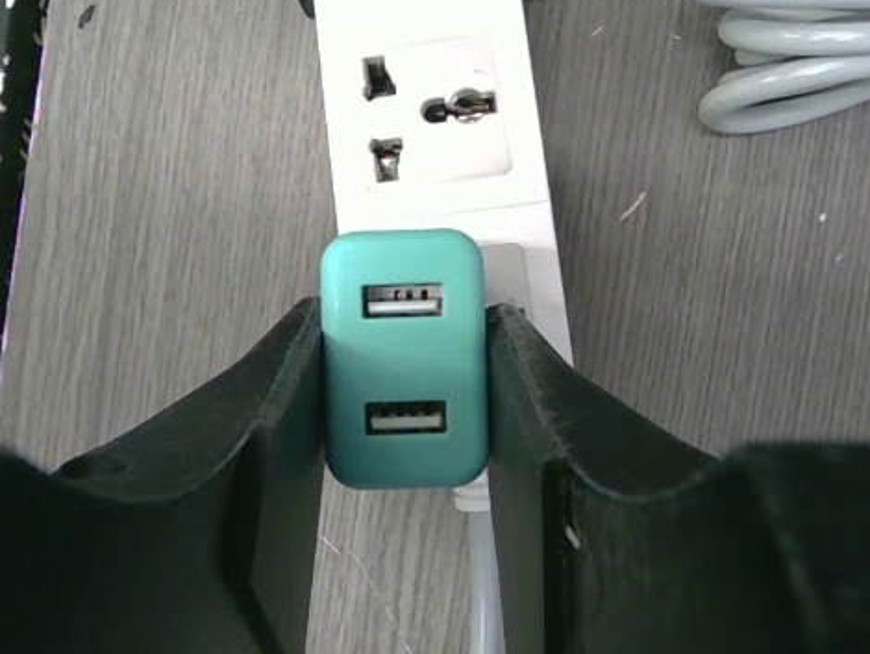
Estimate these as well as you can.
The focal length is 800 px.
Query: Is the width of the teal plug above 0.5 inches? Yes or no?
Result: yes
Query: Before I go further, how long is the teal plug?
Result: Somewhere around 1.6 inches.
